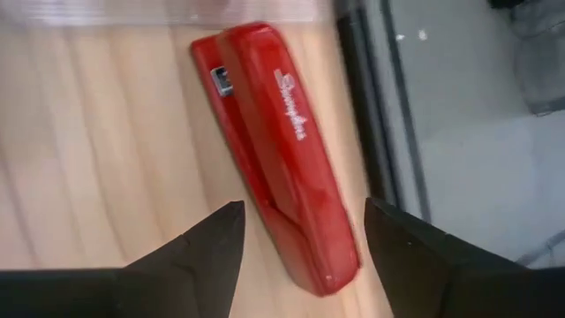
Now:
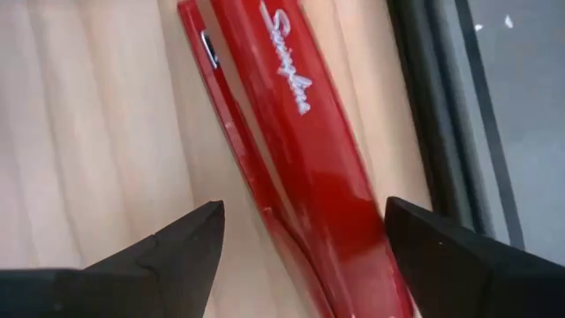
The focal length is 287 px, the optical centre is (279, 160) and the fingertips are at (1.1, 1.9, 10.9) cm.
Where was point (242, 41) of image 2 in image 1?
[263, 95]
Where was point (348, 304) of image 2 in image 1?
[325, 269]
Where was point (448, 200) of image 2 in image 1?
[379, 184]
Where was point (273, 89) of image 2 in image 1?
[281, 124]
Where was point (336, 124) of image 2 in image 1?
[318, 147]
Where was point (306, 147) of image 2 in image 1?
[301, 161]
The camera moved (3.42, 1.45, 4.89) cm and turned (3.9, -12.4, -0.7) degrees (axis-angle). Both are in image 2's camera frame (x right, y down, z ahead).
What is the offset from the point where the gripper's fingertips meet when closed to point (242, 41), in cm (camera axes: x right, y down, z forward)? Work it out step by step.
Match in image 1: (263, 95)
Lens distortion: small
Corrected for the turn = (263, 95) rotated by (-3.9, 12.4, 0.7) degrees = (326, 115)
Parallax in x = 326 − 242 = 84 px
Pixels from centre = 326 − 279 = 47 px
Depth = (focal length × move right − pixels from centre × move ahead) ÷ parallax = (287 × 3.42 − 47 × 4.89) ÷ 84 = (981.54 − 229.83) ÷ 84 = 751.71 ÷ 84 = 8.9 cm
Right of the camera = (x − centre x) × depth ÷ focal length = (242 − 279) × 8.9 ÷ 287 = -1.1 cm
Down from the camera = (y − centre y) × depth ÷ focal length = (41 − 160) × 8.9 ÷ 287 = -3.7 cm
Offset = (right, down, depth) − fingertips = (-1.1, -3.7, 8.9) − (1.1, 1.9, 10.9) = (-2.2, -5.6, -2.0) cm
Is that point where the fingertips would close? no
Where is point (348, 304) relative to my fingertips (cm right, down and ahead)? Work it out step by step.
Match in image 1: (325, 269)
Lens distortion: small
Corrected for the turn = (325, 269) rotated by (-3.9, 12.4, 0.7) degrees = (393, 301)
Parallax in x = 393 − 348 = 45 px
Pixels from centre = 393 − 279 = 114 px
Depth = (focal length × move right − pixels from centre × move ahead) ÷ parallax = (287 × 3.42 − 114 × 4.89) ÷ 45 = (981.54 − 557.46) ÷ 45 = 424.08 ÷ 45 = 9.4 cm
Right of the camera = (x − centre x) × depth ÷ focal length = (348 − 279) × 9.4 ÷ 287 = 2.3 cm
Down from the camera = (y − centre y) × depth ÷ focal length = (304 − 160) × 9.4 ÷ 287 = 4.7 cm
Offset = (right, down, depth) − fingertips = (2.3, 4.7, 9.4) − (1.1, 1.9, 10.9) = (1.2, 2.8, -1.5) cm
Is that point where the fingertips would close? no
